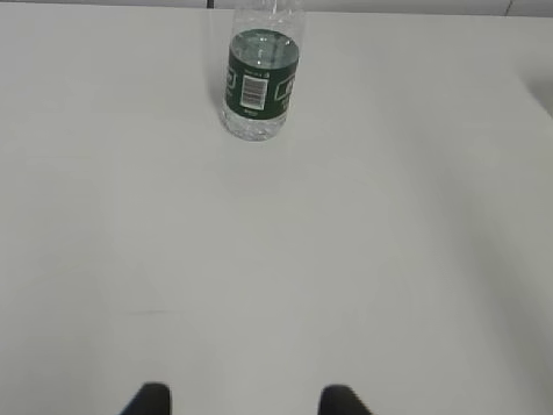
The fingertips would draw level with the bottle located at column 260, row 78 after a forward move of 16 in.
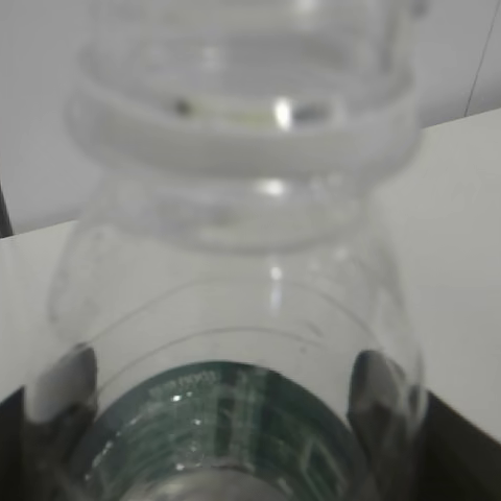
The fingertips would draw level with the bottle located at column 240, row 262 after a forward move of 7 in.
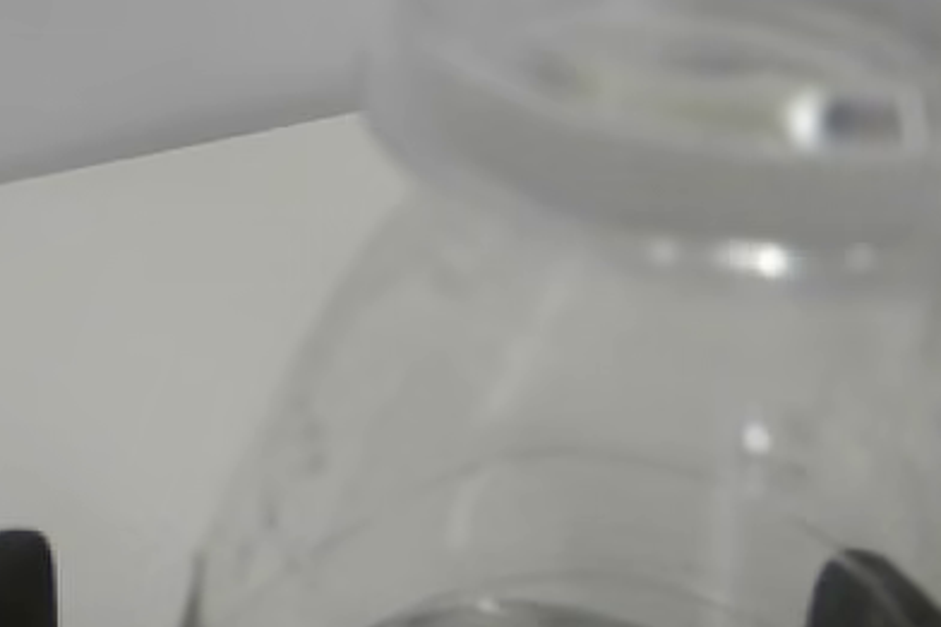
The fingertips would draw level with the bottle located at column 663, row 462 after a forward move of 5 in.
